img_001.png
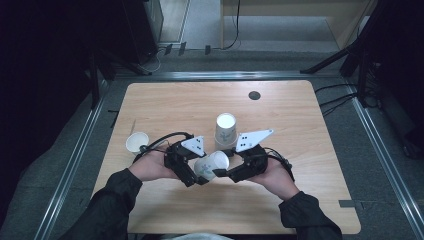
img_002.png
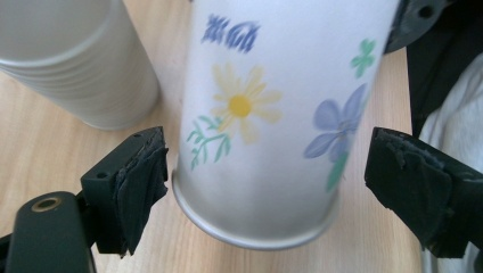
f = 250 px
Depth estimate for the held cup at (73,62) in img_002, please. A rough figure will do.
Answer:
5in.
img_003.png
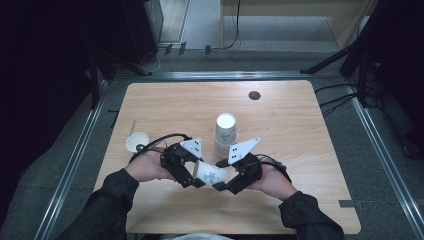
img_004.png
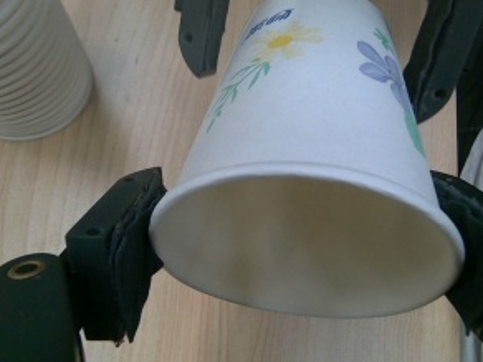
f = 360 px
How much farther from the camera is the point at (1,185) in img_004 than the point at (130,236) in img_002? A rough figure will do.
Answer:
5in.
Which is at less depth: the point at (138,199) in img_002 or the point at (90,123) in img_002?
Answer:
The point at (138,199) in img_002.
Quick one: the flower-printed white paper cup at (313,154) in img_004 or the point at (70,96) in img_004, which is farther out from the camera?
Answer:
The point at (70,96) in img_004.
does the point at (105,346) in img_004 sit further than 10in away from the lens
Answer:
No.
